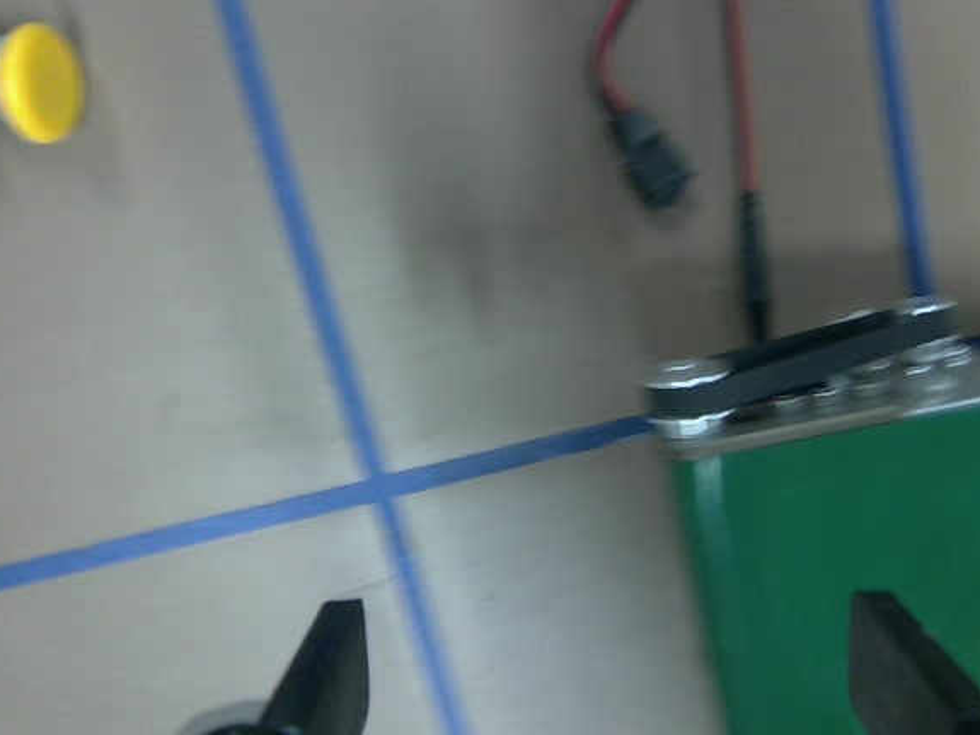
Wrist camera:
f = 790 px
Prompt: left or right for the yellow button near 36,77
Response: Hmm, left.

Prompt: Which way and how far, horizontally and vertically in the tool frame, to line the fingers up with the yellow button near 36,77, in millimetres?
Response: Move the gripper 178 mm left and 128 mm up.

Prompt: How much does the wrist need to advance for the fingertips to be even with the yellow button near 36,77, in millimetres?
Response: Roughly 110 mm ahead of the tips.

